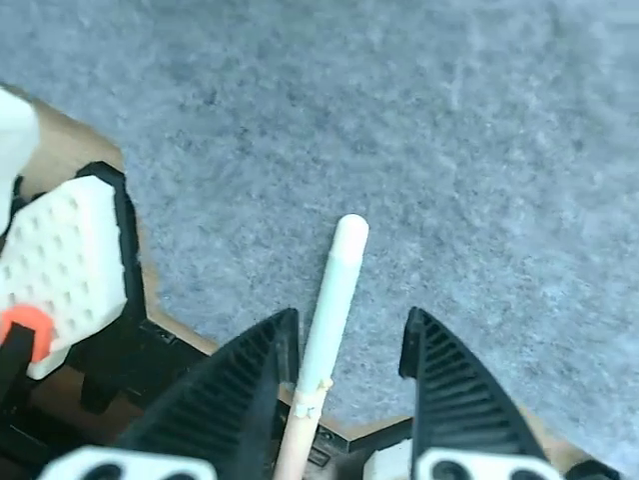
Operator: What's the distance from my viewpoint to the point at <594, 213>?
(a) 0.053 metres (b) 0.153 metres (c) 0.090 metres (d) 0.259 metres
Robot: b
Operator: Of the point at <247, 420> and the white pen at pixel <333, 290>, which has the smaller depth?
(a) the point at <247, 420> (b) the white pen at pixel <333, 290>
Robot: a
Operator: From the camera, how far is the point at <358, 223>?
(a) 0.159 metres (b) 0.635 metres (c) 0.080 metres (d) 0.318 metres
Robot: a
